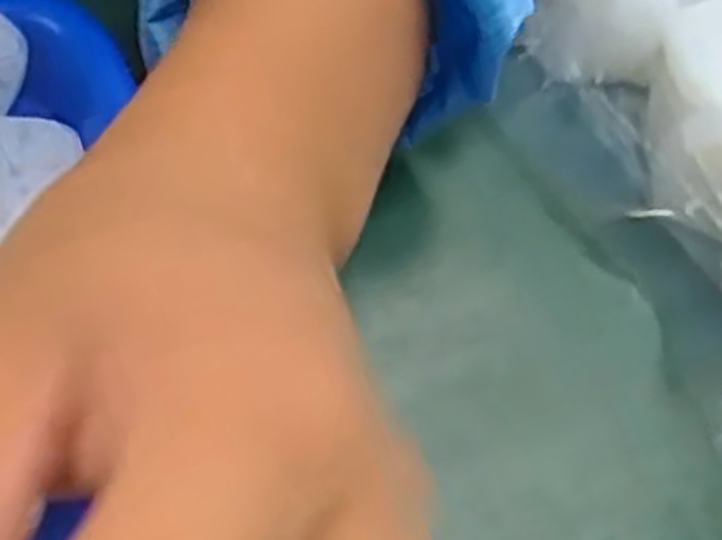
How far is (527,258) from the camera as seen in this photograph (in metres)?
0.304

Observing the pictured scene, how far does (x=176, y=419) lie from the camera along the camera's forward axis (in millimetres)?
132

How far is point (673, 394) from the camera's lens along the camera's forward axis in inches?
11.21

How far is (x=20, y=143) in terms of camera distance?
0.277 metres

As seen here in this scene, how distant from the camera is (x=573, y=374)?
0.958 ft

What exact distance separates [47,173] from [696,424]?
178mm

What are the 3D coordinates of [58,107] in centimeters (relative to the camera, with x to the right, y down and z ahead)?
(-8.5, -4.6, 29.2)

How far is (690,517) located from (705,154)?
0.091m

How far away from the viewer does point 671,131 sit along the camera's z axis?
0.957ft

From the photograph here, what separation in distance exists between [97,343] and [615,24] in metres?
0.205

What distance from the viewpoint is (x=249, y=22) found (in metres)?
0.215

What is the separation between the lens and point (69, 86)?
0.289 m

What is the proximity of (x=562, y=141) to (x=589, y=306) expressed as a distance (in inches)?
1.87

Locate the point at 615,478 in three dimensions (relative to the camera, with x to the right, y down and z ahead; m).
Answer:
(0.062, 0.052, 0.275)

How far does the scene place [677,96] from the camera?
294 mm

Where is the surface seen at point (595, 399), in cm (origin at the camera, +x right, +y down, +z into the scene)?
(6.0, 3.4, 28.8)
